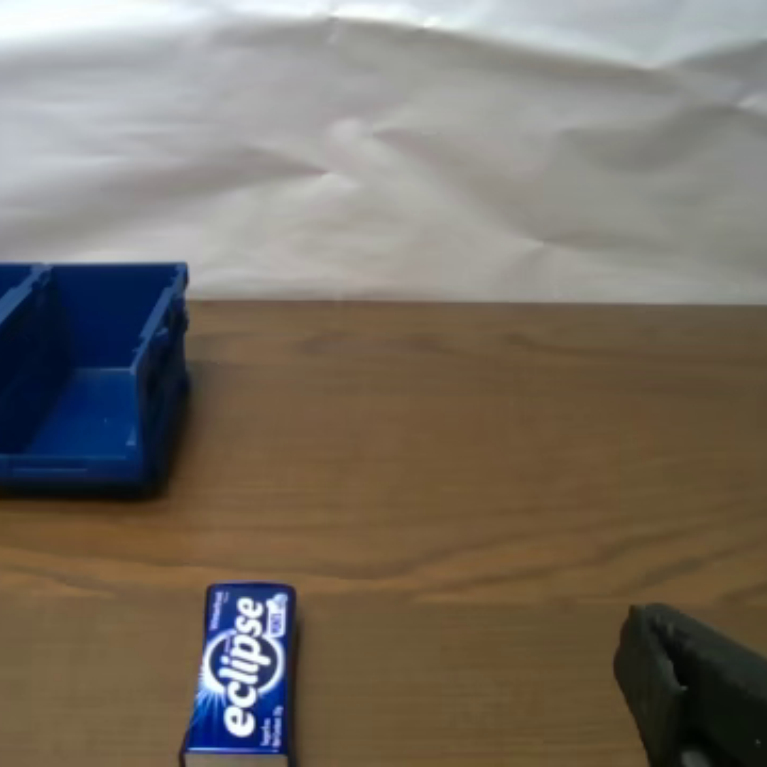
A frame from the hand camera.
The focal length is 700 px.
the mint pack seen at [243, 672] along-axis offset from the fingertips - 104 mm
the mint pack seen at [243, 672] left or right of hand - left
